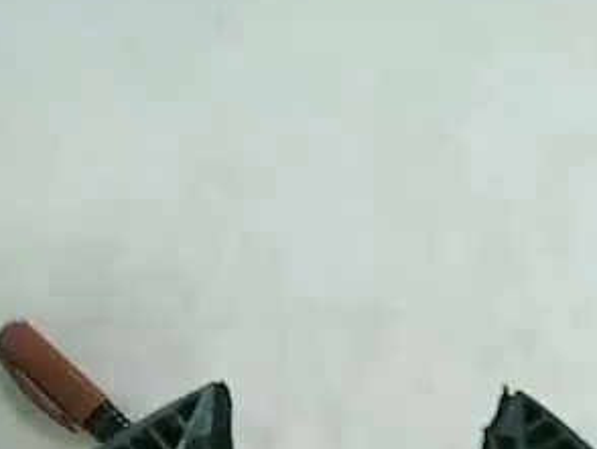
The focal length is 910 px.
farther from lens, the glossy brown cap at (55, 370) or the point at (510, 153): the point at (510, 153)
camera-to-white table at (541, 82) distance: 34.1 centimetres
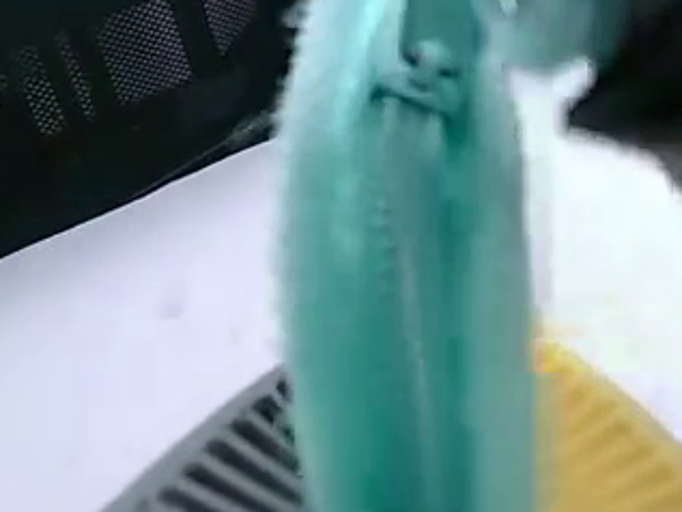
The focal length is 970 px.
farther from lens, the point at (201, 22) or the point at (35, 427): the point at (201, 22)
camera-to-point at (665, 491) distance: 9.7 centimetres
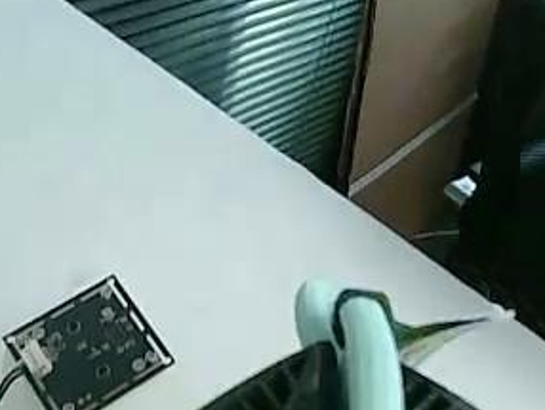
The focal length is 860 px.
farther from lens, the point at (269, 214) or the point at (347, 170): the point at (347, 170)
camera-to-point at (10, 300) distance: 52.1 centimetres
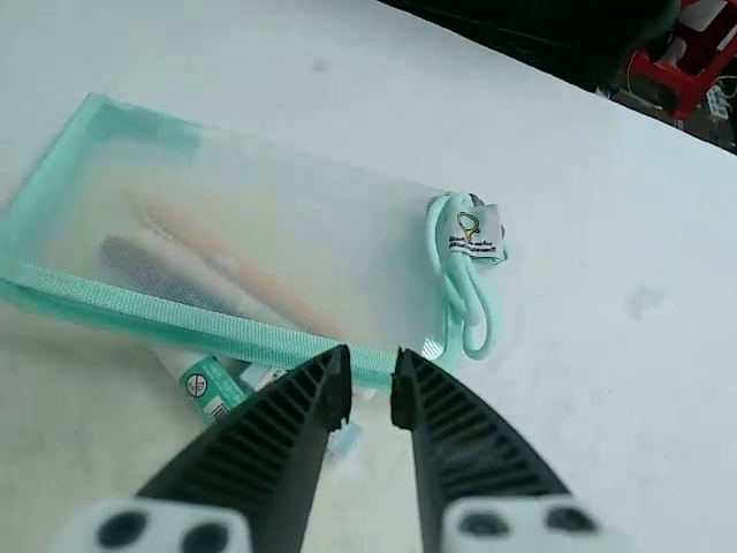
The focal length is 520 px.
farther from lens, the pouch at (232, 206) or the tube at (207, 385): the pouch
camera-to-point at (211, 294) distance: 26.2 centimetres
